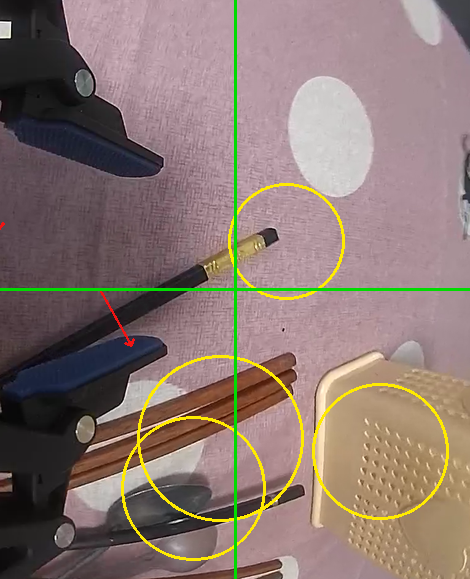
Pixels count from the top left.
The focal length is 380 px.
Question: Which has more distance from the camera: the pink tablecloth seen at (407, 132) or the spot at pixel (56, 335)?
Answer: pink tablecloth seen at (407, 132)

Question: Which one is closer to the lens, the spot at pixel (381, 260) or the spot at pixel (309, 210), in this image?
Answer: spot at pixel (309, 210)

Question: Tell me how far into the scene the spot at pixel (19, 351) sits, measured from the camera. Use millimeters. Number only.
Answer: 126

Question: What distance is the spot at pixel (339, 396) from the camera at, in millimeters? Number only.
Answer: 205

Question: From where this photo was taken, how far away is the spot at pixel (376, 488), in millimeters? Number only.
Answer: 183

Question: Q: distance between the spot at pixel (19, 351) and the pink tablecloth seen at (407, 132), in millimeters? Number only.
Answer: 270

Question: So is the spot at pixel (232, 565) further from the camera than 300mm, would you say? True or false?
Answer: False.

